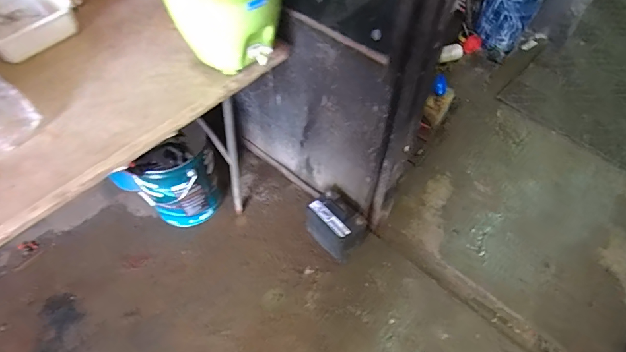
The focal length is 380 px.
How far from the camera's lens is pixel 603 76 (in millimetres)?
2090

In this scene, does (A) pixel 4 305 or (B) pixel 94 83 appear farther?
(A) pixel 4 305

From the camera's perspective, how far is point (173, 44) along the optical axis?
1080 millimetres

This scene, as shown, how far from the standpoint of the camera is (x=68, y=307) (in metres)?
1.40

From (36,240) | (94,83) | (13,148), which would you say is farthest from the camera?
(36,240)

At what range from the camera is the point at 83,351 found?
1312mm

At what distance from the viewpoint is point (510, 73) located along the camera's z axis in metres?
2.14

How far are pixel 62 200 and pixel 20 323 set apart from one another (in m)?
0.89

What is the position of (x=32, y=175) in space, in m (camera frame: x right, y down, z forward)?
(-0.598, -0.002, 0.816)

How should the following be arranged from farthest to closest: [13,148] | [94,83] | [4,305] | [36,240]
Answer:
[36,240]
[4,305]
[94,83]
[13,148]

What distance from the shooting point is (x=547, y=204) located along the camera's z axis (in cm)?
169.6

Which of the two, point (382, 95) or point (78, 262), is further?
point (78, 262)

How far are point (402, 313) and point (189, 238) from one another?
87.9 cm

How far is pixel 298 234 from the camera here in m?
1.52

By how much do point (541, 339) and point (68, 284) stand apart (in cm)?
173.8

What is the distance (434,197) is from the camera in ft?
5.55

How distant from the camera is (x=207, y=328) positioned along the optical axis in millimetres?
1353

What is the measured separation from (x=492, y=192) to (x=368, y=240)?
2.390 feet

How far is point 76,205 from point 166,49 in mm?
897

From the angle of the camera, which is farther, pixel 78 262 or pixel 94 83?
pixel 78 262

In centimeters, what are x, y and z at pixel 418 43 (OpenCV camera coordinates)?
(23.6, -29.7, 85.5)

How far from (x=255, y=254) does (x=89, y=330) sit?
63.0 centimetres

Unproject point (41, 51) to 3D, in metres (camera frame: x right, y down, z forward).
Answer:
(-0.750, -0.344, 1.062)
